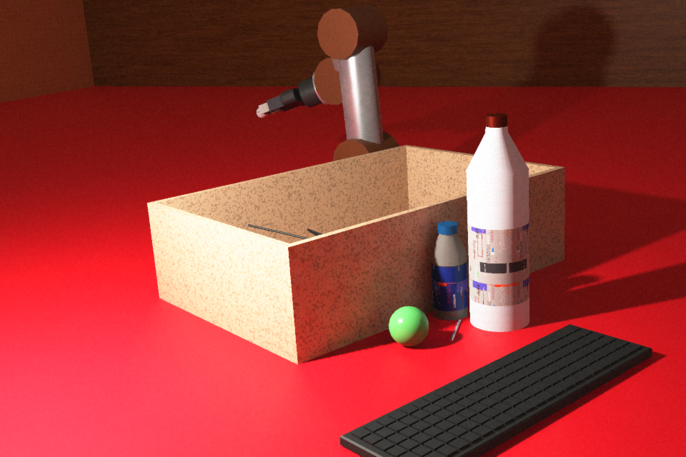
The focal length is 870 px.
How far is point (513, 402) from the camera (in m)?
1.02
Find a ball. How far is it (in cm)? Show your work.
Position in the image: (409, 325)
Opposite edges: (389, 326), (428, 326)
Span in the image = 428 − 389 = 39 px
True span ≈ 5.5 cm
Depth = focal length × true span ÷ span in the image = 870 × 5.5 ÷ 39 = 122.7 cm
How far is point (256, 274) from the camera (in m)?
1.23
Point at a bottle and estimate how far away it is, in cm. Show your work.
Position in the image: (498, 231)
Opposite edges: (496, 113), (499, 331)
Span in the image = √((499 − 496)² + (331 − 113)²) = 218 px
True span ≈ 31.5 cm
Depth = focal length × true span ÷ span in the image = 870 × 31.5 ÷ 218 = 125.7 cm
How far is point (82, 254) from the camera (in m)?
1.79
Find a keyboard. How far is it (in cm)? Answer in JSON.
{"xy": [499, 398], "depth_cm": 103.2}
